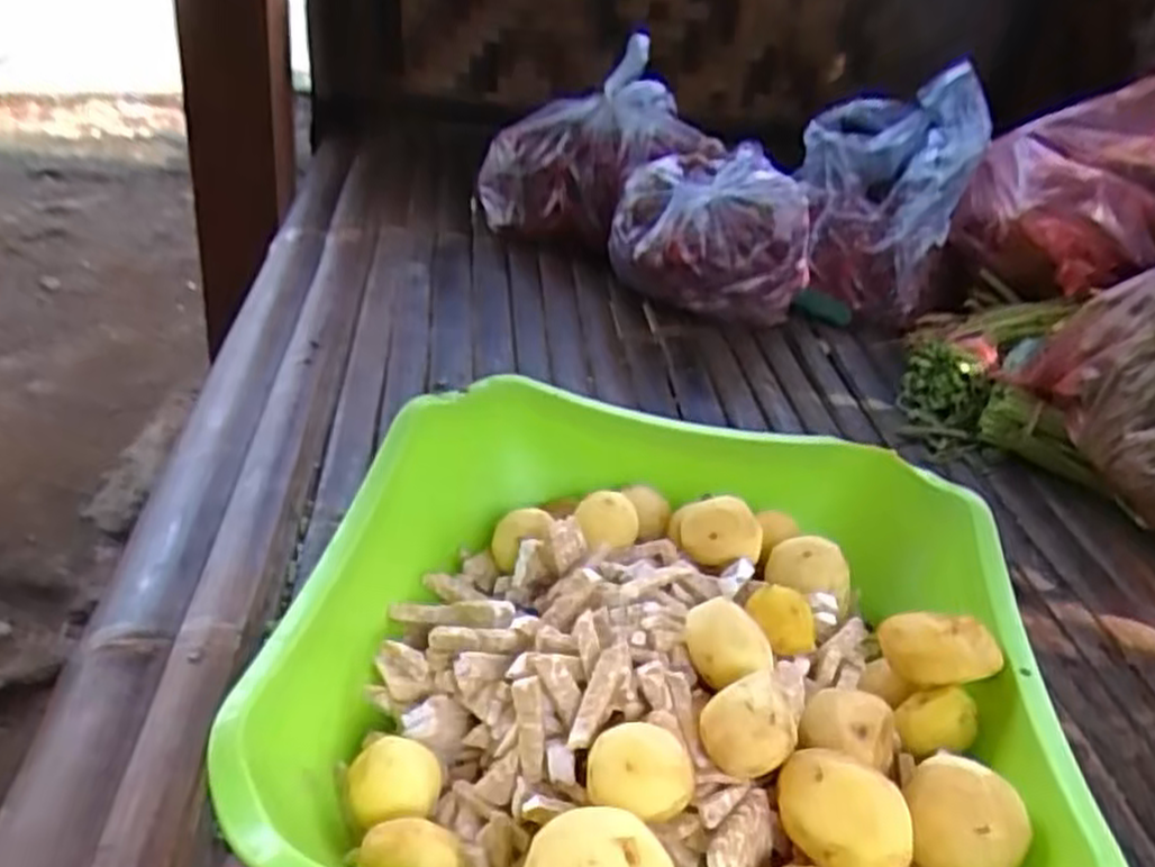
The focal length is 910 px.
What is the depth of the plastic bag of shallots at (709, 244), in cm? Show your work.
Edge pixels: (609, 234), (810, 234)
True size ~ 16.6 cm
Size in the image = 810 - 609 = 201 px
Depth = focal length * true size / size in the image = 910 * 16.6 / 201 = 75.2 cm
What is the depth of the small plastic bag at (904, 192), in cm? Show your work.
Edge pixels: (967, 59), (874, 321)
True size ~ 25.3 cm
Size in the image = sqrt((967 - 874)**2 + (321 - 59)**2) = 278 px
Depth = focal length * true size / size in the image = 910 * 25.3 / 278 = 82.8 cm
